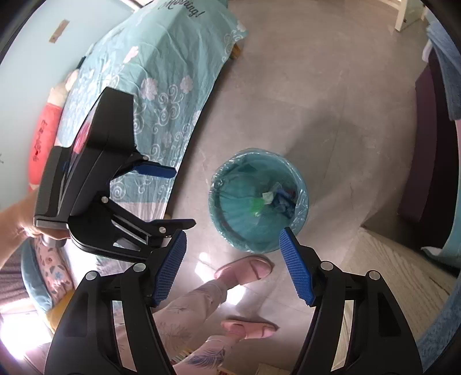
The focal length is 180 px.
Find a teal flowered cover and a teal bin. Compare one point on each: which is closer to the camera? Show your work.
Teal flowered cover: at (167, 55), depth ≈ 40.7 cm
Teal bin: at (258, 191), depth ≈ 60.8 cm
Depths: 40.7 < 60.8
Closer to the camera: teal flowered cover
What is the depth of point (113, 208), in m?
0.12
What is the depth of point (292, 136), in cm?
62.0
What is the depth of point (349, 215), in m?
0.53
